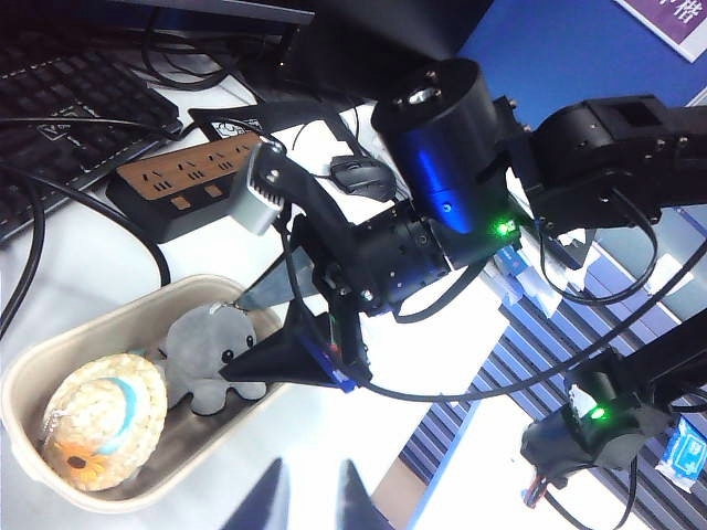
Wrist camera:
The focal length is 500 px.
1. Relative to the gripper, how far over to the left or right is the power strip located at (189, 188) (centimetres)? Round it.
left: 16 centimetres
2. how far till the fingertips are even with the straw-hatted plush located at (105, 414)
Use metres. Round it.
~0.13 metres
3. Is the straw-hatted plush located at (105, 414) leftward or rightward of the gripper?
left
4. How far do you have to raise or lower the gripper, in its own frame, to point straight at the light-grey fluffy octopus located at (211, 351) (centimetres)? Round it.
down: 13 centimetres
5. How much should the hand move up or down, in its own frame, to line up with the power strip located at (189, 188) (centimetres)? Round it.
down: 8 centimetres
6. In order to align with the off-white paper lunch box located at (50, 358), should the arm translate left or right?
left
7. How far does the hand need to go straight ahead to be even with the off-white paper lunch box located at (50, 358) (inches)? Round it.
~6 inches
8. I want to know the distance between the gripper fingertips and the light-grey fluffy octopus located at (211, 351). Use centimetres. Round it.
~26 centimetres
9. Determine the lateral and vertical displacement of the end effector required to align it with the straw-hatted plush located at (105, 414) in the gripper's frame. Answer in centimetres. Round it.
left: 13 centimetres / down: 12 centimetres
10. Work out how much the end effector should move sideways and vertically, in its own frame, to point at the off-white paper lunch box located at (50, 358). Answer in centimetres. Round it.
left: 17 centimetres / down: 11 centimetres
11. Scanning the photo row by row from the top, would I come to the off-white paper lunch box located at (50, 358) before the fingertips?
yes
